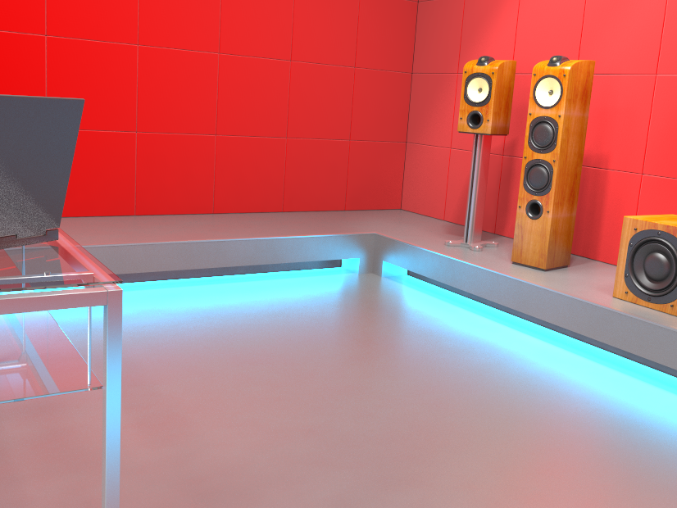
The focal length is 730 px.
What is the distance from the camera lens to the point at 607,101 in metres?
3.85

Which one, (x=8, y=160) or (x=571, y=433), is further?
(x=571, y=433)

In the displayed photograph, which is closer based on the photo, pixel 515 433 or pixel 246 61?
pixel 515 433

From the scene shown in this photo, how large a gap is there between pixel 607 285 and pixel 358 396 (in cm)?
150

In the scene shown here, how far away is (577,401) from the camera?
263cm

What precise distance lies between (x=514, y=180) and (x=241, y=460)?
295 centimetres

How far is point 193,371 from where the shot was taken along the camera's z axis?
2.68m

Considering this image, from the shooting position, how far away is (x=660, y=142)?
11.8 feet

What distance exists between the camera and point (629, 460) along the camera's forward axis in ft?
7.24

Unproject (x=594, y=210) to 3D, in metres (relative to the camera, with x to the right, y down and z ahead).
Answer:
(1.40, -0.24, 3.96)

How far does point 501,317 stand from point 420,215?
170 centimetres

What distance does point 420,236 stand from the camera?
436cm

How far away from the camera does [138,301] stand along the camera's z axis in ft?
11.5

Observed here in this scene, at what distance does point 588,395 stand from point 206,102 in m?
2.88

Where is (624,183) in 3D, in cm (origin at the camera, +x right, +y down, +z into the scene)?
(150, -37, 379)

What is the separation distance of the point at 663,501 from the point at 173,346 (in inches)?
72.0

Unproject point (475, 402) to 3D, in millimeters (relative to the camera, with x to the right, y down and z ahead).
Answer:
(483, 523, 2563)

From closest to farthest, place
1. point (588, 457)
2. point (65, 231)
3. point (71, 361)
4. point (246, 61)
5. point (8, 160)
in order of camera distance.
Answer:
point (8, 160) → point (71, 361) → point (588, 457) → point (65, 231) → point (246, 61)

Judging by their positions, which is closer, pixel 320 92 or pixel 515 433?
pixel 515 433

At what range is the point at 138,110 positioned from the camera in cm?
426

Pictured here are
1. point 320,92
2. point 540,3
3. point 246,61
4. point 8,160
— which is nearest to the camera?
point 8,160

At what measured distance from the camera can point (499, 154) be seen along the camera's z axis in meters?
4.55

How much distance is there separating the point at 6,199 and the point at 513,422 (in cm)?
175
